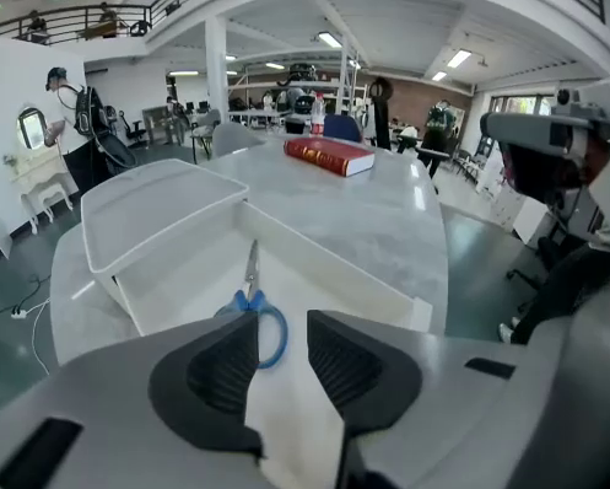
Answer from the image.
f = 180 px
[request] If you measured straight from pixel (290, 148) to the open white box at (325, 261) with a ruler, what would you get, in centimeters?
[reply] Roughly 54.0 cm in a straight line.
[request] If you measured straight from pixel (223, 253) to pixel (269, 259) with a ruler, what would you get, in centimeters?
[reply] Roughly 6.2 cm in a straight line.
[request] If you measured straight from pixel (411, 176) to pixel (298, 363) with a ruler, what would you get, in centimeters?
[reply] Roughly 65.0 cm in a straight line.
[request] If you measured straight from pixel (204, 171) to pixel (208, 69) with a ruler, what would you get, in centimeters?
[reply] Roughly 345.5 cm in a straight line.
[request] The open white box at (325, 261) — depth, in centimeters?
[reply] Its depth is about 20.7 cm.
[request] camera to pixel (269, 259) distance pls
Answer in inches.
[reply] Somewhere near 9.5 in.
